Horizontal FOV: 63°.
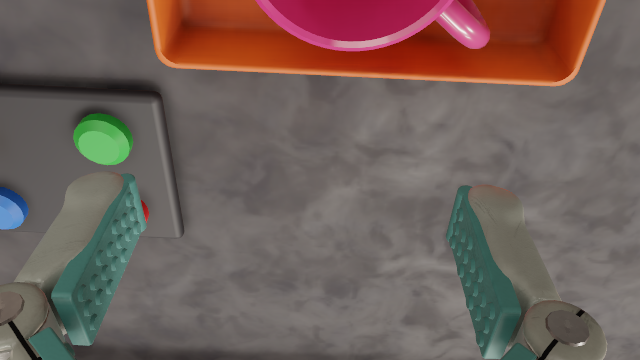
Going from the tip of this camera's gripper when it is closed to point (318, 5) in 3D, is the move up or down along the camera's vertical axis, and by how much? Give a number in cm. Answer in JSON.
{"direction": "up", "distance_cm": 8.0}

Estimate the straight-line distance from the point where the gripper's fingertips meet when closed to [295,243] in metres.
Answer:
0.311

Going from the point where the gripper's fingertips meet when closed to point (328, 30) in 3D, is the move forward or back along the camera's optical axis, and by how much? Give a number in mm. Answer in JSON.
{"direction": "forward", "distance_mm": 88}

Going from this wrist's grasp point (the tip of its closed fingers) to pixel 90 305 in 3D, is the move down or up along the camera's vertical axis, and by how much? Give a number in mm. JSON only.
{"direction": "down", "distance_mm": 17}

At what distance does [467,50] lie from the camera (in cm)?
29.9

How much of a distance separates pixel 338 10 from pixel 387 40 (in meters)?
0.035

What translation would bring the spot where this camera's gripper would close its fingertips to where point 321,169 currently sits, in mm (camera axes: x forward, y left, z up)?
(259, -6, 13)

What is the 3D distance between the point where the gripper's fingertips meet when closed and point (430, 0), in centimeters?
11.8

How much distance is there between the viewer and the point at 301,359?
532 millimetres

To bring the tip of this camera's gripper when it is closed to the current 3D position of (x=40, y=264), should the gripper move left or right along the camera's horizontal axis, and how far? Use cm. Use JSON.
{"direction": "left", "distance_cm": 4.4}

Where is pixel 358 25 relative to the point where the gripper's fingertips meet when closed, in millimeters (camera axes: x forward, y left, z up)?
(94, -21, 68)

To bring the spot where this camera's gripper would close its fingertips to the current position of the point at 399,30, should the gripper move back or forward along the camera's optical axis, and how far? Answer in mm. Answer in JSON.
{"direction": "forward", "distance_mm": 80}

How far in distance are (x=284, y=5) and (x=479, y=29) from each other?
0.259ft

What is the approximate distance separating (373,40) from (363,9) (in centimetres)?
3.0

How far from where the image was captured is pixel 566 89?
33.4 cm

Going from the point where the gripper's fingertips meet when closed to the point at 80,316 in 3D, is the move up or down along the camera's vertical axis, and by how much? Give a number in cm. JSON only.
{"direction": "down", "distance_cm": 1.9}

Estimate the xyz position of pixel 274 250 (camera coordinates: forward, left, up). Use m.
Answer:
(0.432, 0.038, -0.058)

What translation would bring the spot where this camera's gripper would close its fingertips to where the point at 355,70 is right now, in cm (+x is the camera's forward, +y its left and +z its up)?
(15.5, -2.4, 6.3)

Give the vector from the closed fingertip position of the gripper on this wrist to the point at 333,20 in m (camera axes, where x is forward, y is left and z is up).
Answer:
(0.096, -0.011, 0.071)

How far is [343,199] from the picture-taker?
0.396 m
